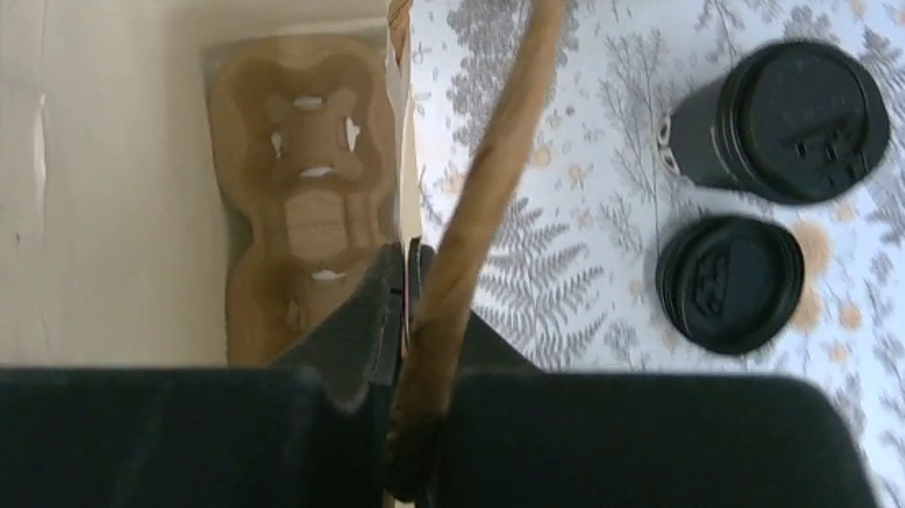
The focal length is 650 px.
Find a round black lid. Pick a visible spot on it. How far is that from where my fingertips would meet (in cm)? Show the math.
Where the fingertips would meet: at (407, 258), depth ≈ 14.9 cm
Round black lid: at (812, 112), depth ≈ 33.0 cm
Forward = object depth - fingertip depth = 33.0 - 14.9 = 18.1 cm
Right of the fingertips ≈ 20.7 cm
Down from the fingertips ≈ -5.2 cm
Total distance = √(forward² + right² + down²) = √(18.1² + 20.7² + (-5.2)²) = 28.0 cm
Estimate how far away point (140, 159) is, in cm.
26.7
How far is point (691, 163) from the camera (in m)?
0.39
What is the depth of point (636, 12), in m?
0.44
